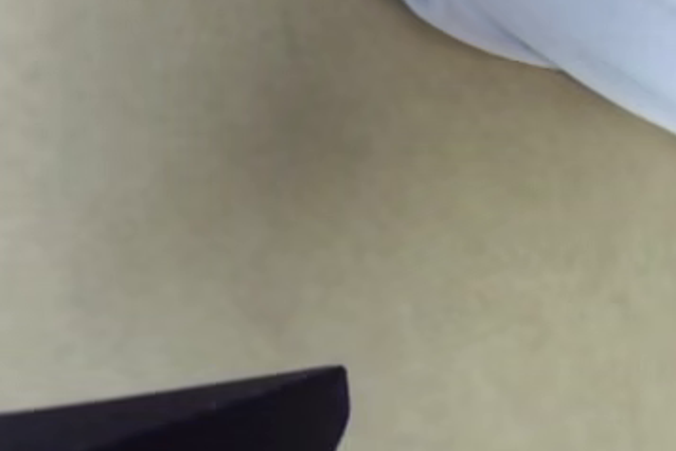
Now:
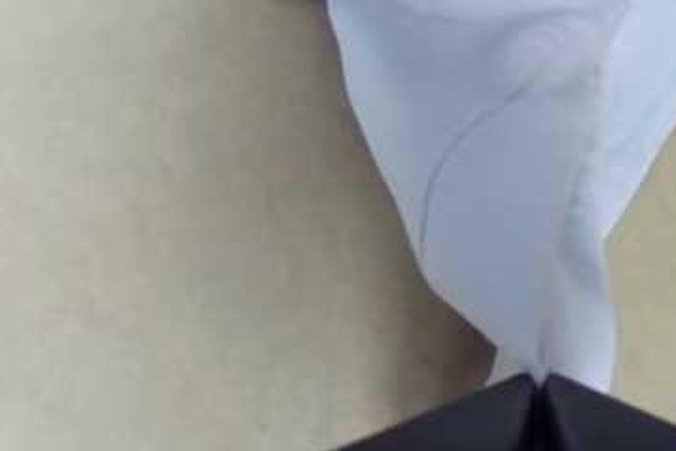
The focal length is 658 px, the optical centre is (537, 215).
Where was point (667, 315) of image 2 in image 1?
out of view
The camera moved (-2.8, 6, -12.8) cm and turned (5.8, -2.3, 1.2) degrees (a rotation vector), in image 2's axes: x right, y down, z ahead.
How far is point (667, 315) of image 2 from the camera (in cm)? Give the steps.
Match in image 1: out of view, so can't triangulate
Estimated depth: about 33.0 cm
